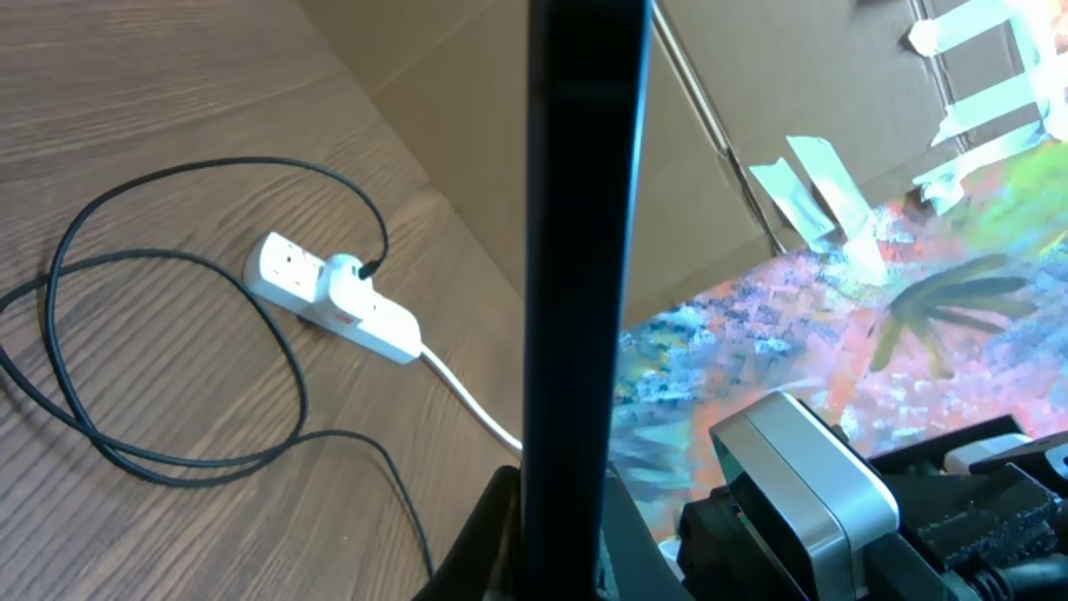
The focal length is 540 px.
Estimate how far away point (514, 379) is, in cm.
83.9
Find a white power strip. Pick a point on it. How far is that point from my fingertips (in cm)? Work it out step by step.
Where the fingertips would meet: pixel (530, 494), depth ~ 9.5 cm
White power strip: pixel (312, 286), depth ~ 51.1 cm
Forward = object depth - fingertip depth = 51.1 - 9.5 = 41.6 cm
Right of the fingertips ~ -20.9 cm
Down from the fingertips ~ -4.8 cm
Total distance = sqrt(forward**2 + right**2 + down**2) = sqrt(41.6**2 + (-20.9)**2 + (-4.8)**2) = 46.8 cm
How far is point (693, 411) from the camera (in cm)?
115.2
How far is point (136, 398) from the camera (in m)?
0.356
